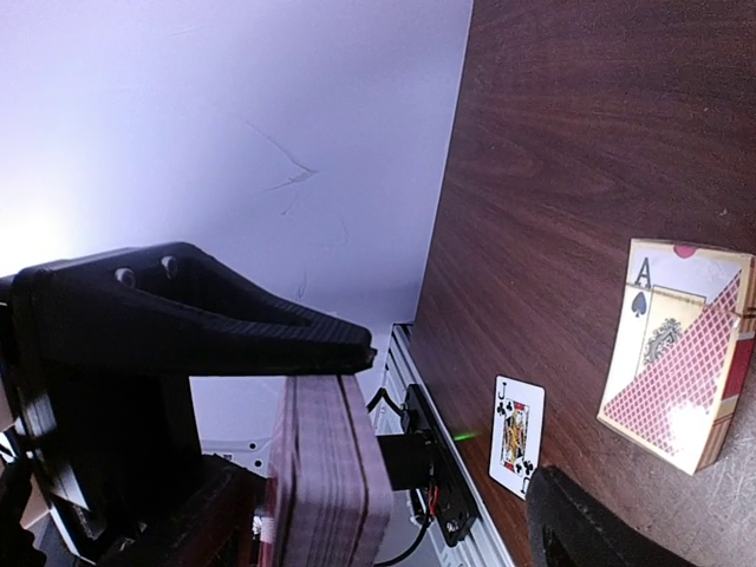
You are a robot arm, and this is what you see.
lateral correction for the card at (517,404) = right
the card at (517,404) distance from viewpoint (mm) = 279
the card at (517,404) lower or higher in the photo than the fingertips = higher
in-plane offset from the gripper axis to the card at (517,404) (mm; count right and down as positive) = 98, 110
